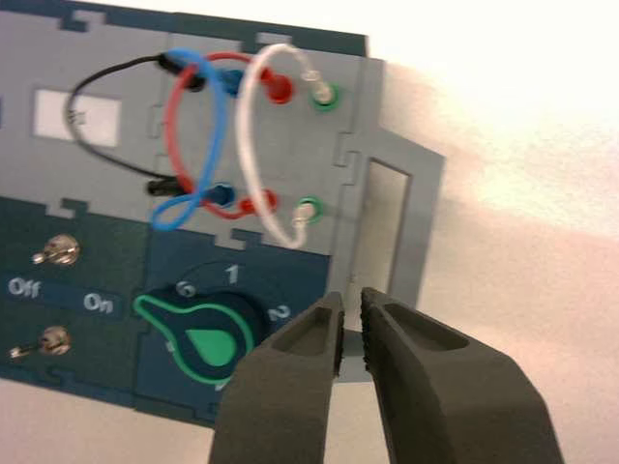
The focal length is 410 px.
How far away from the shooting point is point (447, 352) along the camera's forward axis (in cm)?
8.6

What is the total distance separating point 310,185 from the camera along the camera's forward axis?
208 mm

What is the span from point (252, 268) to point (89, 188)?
0.10 m

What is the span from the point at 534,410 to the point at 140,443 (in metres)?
0.36

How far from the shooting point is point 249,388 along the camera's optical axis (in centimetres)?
7.3

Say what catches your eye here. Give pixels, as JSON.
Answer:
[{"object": "white wire", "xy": [243, 145]}]

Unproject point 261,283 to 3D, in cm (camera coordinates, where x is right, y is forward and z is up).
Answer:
(-2.5, 22.0, -2.7)

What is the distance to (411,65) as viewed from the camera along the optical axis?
27.0 centimetres

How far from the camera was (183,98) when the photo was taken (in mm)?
216

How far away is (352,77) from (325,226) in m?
0.07

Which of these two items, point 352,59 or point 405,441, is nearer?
point 405,441

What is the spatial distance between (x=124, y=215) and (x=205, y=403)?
11.5 centimetres

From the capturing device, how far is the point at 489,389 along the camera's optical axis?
0.07m

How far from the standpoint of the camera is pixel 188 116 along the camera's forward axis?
21.7 cm

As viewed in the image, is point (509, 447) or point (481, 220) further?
point (481, 220)

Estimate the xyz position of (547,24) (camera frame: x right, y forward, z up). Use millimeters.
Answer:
(152, 253, 133)

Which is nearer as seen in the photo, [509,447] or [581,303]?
[509,447]

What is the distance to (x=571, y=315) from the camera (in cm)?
27.2
